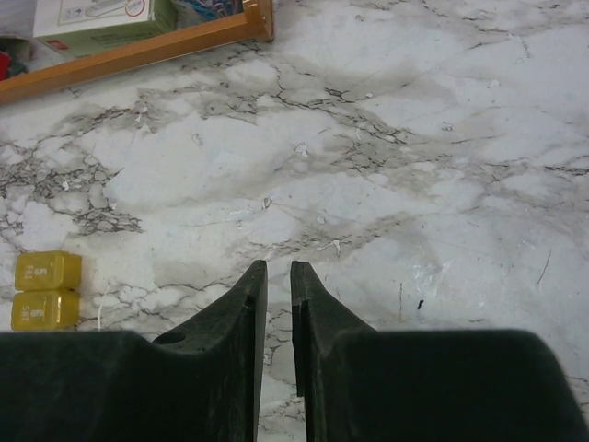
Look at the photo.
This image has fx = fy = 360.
Input: How wide should I open the fingers to get around the yellow box seen at (41, 271)? No need to be exact.
Output: The yellow box seen at (41, 271): about 0.03m.
Input: From the camera, how far is the yellow box seen at (41, 271)? No need to be exact.
Output: 0.27m or so.
